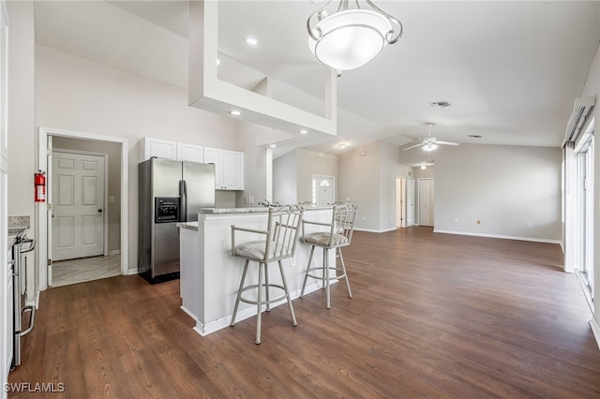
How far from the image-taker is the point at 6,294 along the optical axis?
134 cm

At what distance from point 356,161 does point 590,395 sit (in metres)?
7.89

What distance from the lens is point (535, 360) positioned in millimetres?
1937

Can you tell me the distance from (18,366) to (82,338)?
398mm

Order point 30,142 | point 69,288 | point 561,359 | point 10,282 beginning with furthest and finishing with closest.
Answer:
1. point 69,288
2. point 30,142
3. point 561,359
4. point 10,282

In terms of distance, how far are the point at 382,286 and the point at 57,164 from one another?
561cm

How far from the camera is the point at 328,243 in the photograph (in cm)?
287

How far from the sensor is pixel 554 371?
1814 millimetres

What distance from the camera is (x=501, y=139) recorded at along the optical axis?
6352 millimetres

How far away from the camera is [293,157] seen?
788 cm

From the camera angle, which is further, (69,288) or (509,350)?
(69,288)

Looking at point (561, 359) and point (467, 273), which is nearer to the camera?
point (561, 359)

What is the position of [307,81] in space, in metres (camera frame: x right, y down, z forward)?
(0.12, -1.76, 4.01)

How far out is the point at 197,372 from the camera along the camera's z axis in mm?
1772

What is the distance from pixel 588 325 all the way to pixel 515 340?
882mm

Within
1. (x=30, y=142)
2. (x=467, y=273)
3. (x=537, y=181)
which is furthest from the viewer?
(x=537, y=181)

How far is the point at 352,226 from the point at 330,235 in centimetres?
41

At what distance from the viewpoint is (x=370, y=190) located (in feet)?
28.5

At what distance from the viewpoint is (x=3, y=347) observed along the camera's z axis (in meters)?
1.25

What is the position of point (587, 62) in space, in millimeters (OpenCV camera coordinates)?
(2619, -1252, 2455)

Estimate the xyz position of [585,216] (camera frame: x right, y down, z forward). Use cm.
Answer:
(387, 23, 365)

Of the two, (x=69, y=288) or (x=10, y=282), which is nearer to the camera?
(x=10, y=282)

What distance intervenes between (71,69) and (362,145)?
24.0 feet
